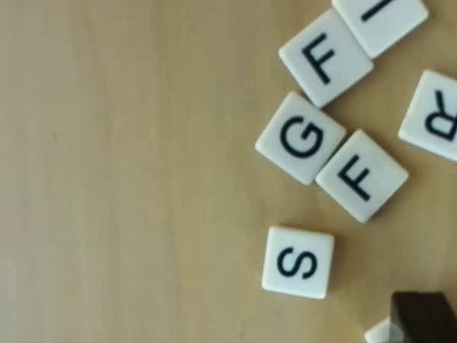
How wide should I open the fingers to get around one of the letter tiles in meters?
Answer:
0.019 m.
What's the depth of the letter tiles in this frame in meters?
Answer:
0.166 m.
